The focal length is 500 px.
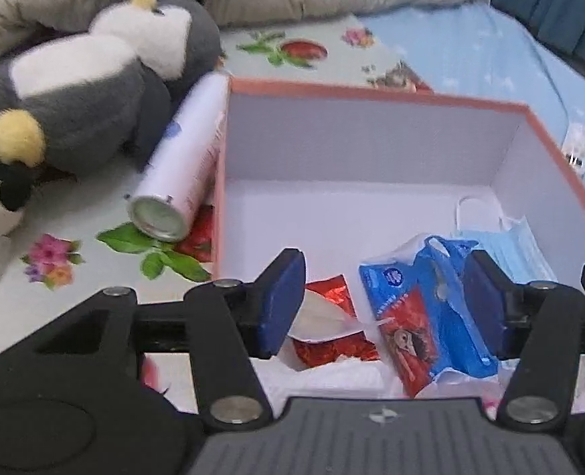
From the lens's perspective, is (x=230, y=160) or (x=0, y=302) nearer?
(x=0, y=302)

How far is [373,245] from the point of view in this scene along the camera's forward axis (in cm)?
46.5

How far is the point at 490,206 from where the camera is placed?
0.516m

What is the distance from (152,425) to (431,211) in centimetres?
47.4

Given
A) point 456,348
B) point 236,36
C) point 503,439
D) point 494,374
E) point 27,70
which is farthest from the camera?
point 236,36

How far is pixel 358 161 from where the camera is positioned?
492 mm

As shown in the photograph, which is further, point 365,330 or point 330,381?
point 365,330

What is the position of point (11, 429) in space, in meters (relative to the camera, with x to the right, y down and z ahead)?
(-0.039, 0.028, 0.057)

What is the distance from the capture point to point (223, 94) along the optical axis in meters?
0.505

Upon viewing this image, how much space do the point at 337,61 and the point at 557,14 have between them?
6.080 ft

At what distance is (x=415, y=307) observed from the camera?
1.332 feet

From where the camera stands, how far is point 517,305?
0.098 m

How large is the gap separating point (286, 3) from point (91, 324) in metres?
0.698

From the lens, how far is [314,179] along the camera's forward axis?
50.5cm

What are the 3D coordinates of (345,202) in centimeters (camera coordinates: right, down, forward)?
(5.2, -3.5, 49.7)

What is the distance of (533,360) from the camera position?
0.071 metres

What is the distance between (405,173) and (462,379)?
0.242m
